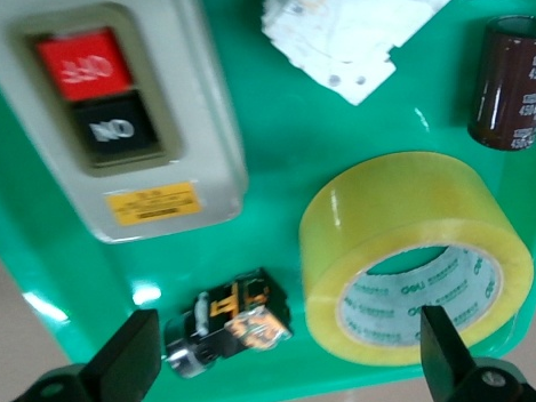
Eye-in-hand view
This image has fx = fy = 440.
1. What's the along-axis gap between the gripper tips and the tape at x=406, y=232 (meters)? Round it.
0.02
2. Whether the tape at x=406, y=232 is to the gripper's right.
yes
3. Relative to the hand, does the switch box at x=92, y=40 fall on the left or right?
left
